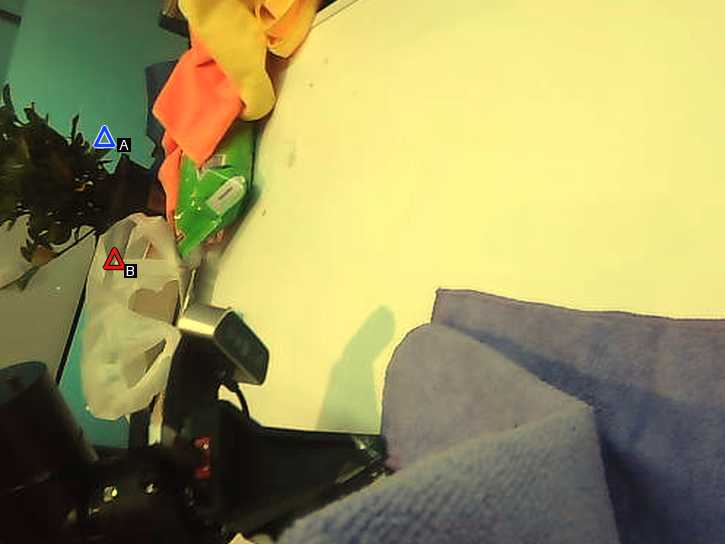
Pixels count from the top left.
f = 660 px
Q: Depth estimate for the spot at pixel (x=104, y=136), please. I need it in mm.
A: about 2999 mm
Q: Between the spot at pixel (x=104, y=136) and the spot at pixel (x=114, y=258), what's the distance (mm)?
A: about 2474 mm
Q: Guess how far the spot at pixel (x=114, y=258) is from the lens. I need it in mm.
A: about 764 mm
